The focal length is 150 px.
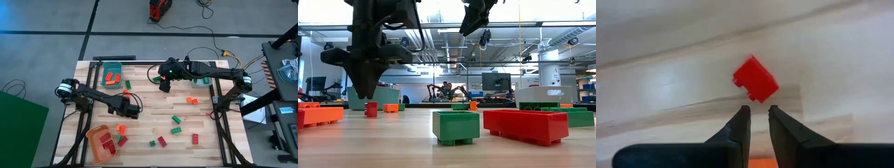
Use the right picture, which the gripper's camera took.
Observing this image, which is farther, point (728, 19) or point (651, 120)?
point (651, 120)

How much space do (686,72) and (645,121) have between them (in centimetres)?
7.2

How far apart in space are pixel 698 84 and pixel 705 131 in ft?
0.170

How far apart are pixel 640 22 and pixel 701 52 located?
58mm

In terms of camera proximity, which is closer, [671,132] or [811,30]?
[811,30]

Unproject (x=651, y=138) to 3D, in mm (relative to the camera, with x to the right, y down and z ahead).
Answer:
(-104, 58, 163)

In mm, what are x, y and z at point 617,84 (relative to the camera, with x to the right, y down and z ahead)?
(-127, -1, 147)

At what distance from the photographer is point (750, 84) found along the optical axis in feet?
0.396

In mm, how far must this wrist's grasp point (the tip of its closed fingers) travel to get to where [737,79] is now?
32

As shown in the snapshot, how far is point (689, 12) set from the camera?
0.419 ft

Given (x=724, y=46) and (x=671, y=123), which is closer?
(x=724, y=46)

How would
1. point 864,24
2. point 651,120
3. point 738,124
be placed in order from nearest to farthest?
point 738,124 → point 864,24 → point 651,120

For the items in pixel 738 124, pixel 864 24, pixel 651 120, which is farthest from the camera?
pixel 651 120

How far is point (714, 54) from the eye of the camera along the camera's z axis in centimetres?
13.7

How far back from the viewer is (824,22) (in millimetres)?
128

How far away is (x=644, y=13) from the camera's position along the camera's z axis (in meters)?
0.128

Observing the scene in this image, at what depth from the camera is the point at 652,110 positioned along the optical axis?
0.154 m

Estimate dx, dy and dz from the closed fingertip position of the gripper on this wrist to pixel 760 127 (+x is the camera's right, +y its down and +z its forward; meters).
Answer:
(0.005, 0.024, 0.048)

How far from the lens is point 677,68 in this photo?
0.463 ft

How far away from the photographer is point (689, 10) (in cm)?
12.7

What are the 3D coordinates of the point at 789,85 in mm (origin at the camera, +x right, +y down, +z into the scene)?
(41, 1, 144)

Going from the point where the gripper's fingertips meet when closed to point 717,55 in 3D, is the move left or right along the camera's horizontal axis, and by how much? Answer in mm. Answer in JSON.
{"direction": "left", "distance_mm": 36}

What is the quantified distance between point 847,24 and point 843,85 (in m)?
0.055

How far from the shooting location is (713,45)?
13.5 cm

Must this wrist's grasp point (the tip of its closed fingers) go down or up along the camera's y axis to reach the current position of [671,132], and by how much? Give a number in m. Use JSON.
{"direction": "down", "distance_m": 0.032}

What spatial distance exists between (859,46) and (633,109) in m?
0.227

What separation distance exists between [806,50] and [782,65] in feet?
0.082
